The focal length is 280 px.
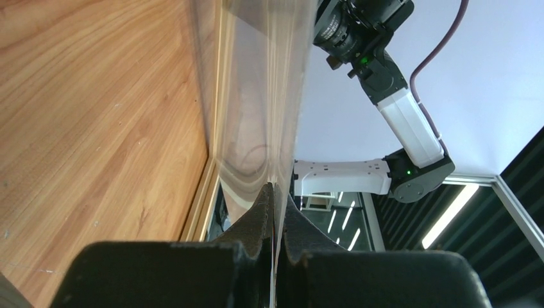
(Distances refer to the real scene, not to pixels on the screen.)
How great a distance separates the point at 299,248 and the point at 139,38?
0.660 ft

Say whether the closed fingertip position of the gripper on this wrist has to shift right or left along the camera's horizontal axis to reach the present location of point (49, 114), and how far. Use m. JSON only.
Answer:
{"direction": "left", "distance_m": 0.102}

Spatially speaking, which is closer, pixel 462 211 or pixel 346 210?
pixel 462 211

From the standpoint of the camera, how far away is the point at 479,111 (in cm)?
81.8

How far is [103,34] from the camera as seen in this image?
0.160 m

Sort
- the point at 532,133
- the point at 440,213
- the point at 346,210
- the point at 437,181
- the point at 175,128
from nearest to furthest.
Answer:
the point at 175,128, the point at 437,181, the point at 532,133, the point at 440,213, the point at 346,210

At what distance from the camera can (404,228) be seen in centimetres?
390.9

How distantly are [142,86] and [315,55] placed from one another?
598mm

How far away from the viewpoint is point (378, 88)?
1.391ft

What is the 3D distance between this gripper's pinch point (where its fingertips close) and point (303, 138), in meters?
0.783

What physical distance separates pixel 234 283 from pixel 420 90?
876mm

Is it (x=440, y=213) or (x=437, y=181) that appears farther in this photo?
(x=440, y=213)

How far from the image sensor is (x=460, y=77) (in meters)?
0.746

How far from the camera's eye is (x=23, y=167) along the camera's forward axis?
0.114 meters

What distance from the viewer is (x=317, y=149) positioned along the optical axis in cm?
95.3

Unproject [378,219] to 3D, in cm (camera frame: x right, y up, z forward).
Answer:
(170.4, -106.1, 466.5)

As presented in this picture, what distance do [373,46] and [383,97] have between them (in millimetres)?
79

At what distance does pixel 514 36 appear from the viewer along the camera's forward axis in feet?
2.187

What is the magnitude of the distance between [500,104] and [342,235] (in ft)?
13.971

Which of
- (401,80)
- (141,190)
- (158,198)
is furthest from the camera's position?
(401,80)

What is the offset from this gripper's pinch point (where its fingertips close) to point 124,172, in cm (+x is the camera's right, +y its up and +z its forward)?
(-10.5, 0.6, 4.2)

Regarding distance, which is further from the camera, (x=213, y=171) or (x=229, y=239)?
(x=213, y=171)

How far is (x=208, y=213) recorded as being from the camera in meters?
0.362

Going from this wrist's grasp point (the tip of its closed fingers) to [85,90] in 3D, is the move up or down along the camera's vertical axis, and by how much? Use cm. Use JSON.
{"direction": "up", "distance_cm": 5.3}

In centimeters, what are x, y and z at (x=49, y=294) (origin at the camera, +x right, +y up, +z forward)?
(-10.9, -6.6, 13.2)

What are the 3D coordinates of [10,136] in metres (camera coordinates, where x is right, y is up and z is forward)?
(-0.104, 0.008, 0.107)

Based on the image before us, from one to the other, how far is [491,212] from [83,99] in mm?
3239
